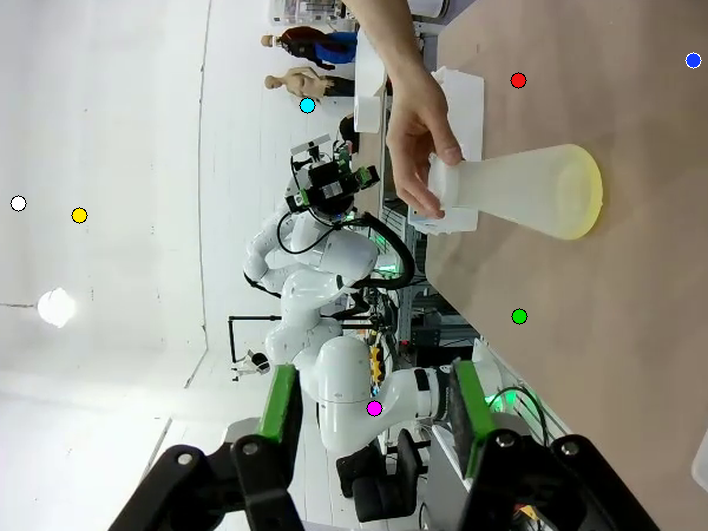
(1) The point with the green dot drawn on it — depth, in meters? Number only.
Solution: 0.557
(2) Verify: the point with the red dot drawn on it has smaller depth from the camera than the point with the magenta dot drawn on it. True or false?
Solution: True
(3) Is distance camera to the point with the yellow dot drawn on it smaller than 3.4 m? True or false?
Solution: False
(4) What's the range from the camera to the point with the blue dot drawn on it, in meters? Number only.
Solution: 0.236
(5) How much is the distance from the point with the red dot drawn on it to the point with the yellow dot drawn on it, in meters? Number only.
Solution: 5.115
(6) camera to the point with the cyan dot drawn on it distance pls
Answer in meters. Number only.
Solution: 4.644
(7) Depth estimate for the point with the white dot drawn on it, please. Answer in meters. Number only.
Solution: 4.024
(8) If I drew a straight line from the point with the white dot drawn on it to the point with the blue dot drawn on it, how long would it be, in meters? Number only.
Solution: 5.830
